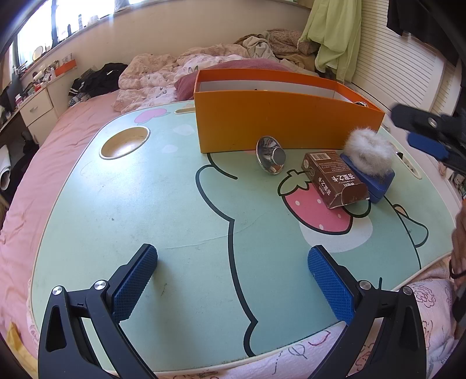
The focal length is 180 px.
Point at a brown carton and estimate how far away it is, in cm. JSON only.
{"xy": [338, 187], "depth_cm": 12.7}
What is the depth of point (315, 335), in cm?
7.4
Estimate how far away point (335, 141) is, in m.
0.186
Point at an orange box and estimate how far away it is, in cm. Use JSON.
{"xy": [303, 111], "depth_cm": 15.2}
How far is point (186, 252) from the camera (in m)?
0.115
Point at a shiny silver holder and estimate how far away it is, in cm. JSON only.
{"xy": [271, 154], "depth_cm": 14.9}
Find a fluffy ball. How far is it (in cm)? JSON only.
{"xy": [371, 153], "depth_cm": 12.4}
